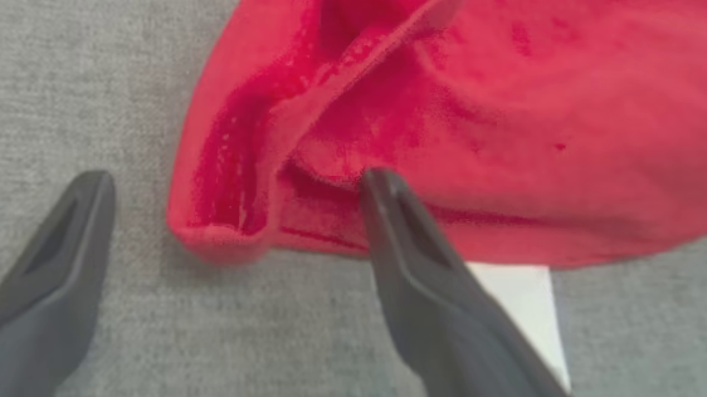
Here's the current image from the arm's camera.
Point (574, 21) or point (452, 168), which one's closer? Answer: Point (452, 168).
distance camera point (570, 302) Answer: 5.6 inches.
Need to know the nearer one: point (54, 256) or point (289, 220). Answer: Point (54, 256).
Tell me how far into the scene point (384, 212) sits, measured from the camera. Answer: 3.8 inches.
distance from camera to point (292, 239)? Answer: 4.6 inches.
Please estimate how far point (384, 212) lies from point (289, 220). Answer: 0.9 inches.
